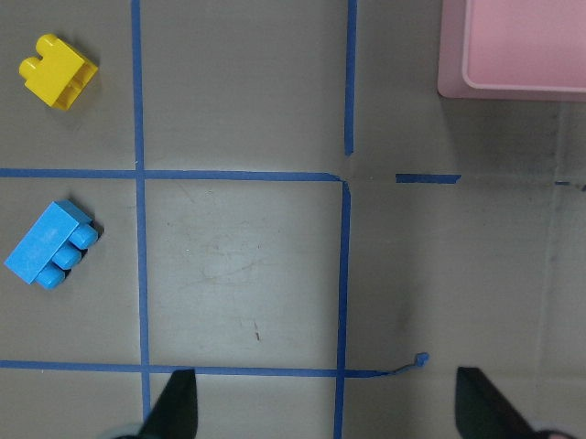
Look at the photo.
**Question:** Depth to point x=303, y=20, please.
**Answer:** It's 465 millimetres away.

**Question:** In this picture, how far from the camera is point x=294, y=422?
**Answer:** Roughly 526 millimetres from the viewpoint.

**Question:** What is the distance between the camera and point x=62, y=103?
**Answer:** Close to 474 millimetres.

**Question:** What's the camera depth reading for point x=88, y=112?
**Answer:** I'd say 482 millimetres.

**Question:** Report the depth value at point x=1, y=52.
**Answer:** Depth: 475 millimetres.

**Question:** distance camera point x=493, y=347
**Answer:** Close to 510 millimetres.

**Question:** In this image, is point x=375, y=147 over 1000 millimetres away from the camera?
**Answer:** no

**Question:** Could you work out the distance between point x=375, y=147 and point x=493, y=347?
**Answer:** About 278 millimetres, straight-line.

